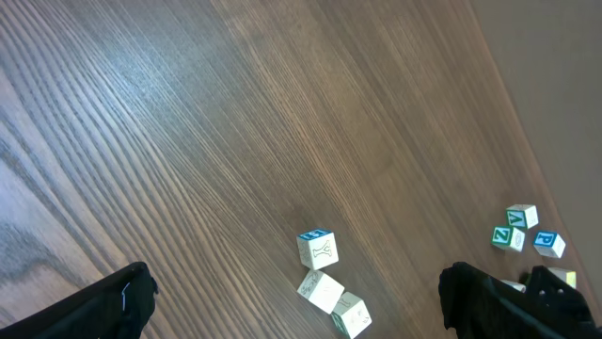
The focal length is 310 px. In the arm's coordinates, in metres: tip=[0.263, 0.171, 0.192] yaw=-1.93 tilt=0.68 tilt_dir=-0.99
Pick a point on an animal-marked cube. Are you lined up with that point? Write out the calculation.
Animal-marked cube: pixel (316, 244)
Where the gripper would land if lowered vertically: (204, 220)
Offset right in the image ≈ 0.103 m
Offset up in the image ≈ -0.023 m
Image right, in the arm's axes = (cos(yaw), sin(yaw)) = (cos(-1.93), sin(-1.93)) = (-0.352, -0.936)
Image up, in the arm's axes = (-sin(yaw), cos(yaw)) = (0.936, -0.352)
Move = offset right × image right + offset up × image up = 0.103 × (-0.352, -0.936) + (-0.023) × (0.936, -0.352) = (-0.058, -0.088) m
Goal = tip + move = (0.263, 0.171) + (-0.058, -0.088) = (0.205, 0.083) m
Length of the move = √((-0.058)² + (-0.088)²) = 0.105 m
Lined up (within 0.02 m)? 0.105 ≥ 0.02, so no
